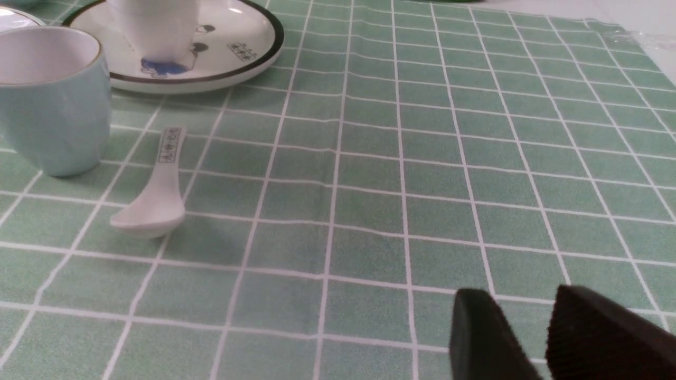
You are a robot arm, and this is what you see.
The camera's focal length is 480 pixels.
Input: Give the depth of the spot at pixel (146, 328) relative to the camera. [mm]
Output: 238 millimetres
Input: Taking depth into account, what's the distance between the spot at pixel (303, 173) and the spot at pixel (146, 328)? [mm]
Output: 144 millimetres
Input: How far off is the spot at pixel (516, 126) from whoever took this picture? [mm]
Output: 402 millimetres
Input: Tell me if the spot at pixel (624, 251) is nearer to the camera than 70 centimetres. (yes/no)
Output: yes
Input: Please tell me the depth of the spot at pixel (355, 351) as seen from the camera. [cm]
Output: 23.8 centimetres
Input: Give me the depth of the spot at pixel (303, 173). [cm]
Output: 33.4 centimetres
